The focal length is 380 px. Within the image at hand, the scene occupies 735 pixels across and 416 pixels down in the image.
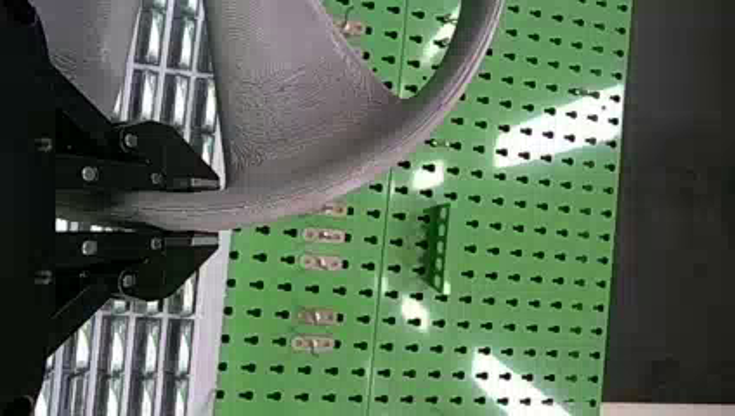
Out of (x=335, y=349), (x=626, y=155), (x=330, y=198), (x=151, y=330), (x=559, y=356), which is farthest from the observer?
(x=626, y=155)

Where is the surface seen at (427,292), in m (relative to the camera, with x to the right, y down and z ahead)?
(0.112, 0.155, 0.723)

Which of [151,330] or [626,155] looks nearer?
[151,330]

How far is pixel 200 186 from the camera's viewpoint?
13.6 centimetres

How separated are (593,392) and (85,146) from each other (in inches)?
37.41

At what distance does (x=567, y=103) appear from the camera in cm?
77.6

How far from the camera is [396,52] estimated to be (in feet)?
2.367

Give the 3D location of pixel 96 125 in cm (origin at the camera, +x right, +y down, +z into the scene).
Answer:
(-7.8, -2.5, 10.6)

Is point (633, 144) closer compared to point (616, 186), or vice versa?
point (616, 186)

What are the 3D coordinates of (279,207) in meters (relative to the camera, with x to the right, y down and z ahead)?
(-0.031, -0.002, 0.130)

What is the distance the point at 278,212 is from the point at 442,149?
0.639 metres

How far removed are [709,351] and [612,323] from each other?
0.277 metres

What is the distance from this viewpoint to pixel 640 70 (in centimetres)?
87.6

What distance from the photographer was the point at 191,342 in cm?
51.0

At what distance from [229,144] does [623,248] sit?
977mm

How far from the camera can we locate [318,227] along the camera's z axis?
69.2 cm

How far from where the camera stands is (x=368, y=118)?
158 mm

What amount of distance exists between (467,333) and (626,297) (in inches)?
17.10

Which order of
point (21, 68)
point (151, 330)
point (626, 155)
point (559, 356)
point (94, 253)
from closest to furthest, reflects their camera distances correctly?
point (21, 68)
point (94, 253)
point (151, 330)
point (559, 356)
point (626, 155)

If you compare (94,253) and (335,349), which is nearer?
(94,253)

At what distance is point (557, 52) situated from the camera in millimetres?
774

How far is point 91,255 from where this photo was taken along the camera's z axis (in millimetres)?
104

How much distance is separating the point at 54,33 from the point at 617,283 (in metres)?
1.034
